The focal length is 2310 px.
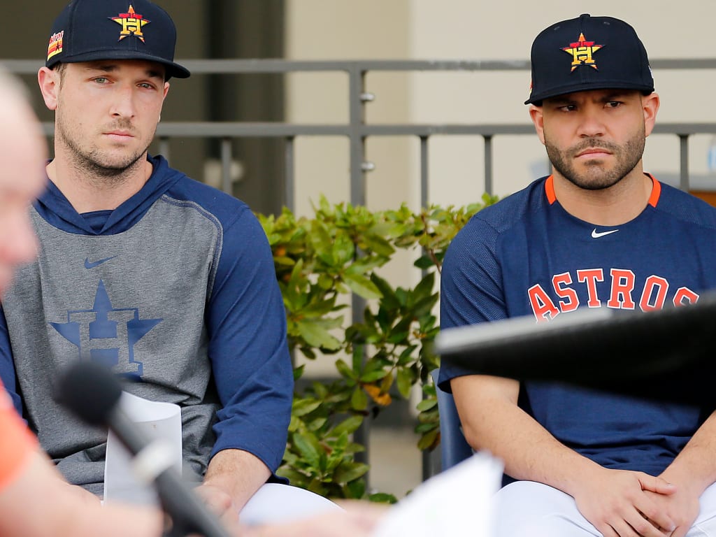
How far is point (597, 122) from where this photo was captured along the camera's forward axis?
5809 millimetres

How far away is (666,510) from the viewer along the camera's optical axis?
5.05 meters

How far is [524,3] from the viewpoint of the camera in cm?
1120

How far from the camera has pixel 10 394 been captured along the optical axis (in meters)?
5.23

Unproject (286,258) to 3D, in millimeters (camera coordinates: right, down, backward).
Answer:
(-228, -32, -7332)

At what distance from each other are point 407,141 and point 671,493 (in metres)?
6.28

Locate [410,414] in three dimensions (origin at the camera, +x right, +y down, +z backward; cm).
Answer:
(23, 64, -1006)

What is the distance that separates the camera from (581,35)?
5.83m

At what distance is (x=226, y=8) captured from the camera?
11.7 metres

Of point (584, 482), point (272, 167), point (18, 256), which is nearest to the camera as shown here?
point (18, 256)

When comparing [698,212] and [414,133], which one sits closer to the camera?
[698,212]

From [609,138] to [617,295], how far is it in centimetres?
46

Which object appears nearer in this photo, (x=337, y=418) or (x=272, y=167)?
(x=337, y=418)

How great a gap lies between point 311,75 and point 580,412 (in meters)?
6.14

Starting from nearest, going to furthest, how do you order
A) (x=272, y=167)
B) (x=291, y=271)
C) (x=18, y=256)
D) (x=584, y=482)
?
(x=18, y=256)
(x=584, y=482)
(x=291, y=271)
(x=272, y=167)

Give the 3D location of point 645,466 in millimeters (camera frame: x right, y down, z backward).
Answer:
(662, 456, -5330)

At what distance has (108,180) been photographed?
225 inches

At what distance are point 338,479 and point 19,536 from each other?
4608 mm

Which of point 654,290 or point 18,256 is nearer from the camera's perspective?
point 18,256

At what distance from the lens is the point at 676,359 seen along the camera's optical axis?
8.77 feet

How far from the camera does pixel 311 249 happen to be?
7401 millimetres

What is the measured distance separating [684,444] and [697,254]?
0.51 m

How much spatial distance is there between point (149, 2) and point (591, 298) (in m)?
1.38
